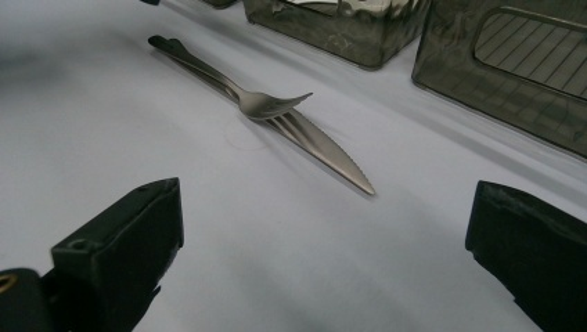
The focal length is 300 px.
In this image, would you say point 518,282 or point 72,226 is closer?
point 518,282

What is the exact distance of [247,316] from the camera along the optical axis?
4.95 inches

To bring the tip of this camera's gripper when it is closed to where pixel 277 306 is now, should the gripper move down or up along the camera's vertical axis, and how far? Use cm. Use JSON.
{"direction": "down", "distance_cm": 5.3}

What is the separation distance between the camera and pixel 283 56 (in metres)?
0.25

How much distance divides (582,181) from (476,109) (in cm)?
6.4

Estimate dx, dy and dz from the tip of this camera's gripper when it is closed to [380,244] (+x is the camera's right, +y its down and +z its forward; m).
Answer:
(0.032, 0.030, 0.028)

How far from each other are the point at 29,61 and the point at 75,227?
8.70 inches

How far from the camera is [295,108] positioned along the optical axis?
0.21 metres

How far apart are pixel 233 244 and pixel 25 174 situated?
0.15m

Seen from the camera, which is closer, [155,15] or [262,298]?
[262,298]

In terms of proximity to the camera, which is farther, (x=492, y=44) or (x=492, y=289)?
(x=492, y=44)

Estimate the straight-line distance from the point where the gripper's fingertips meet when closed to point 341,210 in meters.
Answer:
0.05

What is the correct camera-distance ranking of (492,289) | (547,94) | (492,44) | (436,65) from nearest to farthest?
(492,289) → (547,94) → (436,65) → (492,44)

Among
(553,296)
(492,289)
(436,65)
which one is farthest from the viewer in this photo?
(436,65)

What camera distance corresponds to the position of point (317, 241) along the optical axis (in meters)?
0.14

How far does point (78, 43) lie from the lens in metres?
0.30

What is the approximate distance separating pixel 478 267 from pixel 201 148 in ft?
0.53

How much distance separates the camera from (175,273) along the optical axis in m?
0.14

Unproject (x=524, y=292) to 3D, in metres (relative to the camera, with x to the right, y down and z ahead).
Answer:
(0.052, 0.029, 0.068)

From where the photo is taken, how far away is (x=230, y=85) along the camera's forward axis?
0.724ft

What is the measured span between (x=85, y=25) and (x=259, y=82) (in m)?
0.24

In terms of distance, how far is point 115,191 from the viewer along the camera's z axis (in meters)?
0.17

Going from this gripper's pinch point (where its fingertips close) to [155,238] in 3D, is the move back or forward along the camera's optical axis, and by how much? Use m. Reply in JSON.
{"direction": "back", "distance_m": 0.038}

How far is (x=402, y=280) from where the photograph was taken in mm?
129

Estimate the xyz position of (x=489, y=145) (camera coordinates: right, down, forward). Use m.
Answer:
(0.112, -0.011, 0.170)

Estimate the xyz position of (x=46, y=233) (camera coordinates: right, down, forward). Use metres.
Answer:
(-0.133, 0.036, 0.161)

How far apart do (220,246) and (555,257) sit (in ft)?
0.41
